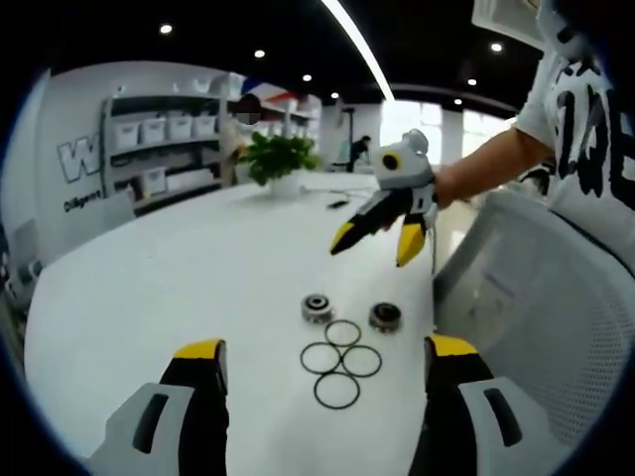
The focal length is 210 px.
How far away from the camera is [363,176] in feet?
5.51

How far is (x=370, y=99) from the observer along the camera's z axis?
4225 mm

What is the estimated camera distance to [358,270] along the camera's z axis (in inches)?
14.52

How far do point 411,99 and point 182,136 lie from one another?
15.762ft

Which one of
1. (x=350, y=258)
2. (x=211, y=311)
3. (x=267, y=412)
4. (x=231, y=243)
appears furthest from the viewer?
(x=231, y=243)

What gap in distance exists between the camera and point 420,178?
0.811 feet

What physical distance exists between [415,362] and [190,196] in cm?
280.3

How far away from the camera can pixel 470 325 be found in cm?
21.6

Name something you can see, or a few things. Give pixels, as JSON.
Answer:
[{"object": "rings", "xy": [337, 361]}]

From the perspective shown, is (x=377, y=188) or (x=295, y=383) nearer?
(x=295, y=383)

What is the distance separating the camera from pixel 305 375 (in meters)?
0.18

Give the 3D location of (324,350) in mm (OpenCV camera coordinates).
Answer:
(3, 118, 213)

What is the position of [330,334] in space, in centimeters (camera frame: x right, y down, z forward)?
(1.1, 10.8, 23.6)

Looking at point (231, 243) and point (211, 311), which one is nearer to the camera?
point (211, 311)

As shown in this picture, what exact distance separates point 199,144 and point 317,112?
2.92 meters

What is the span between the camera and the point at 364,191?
1.03m

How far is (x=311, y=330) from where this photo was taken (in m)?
0.24

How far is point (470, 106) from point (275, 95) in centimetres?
440.6
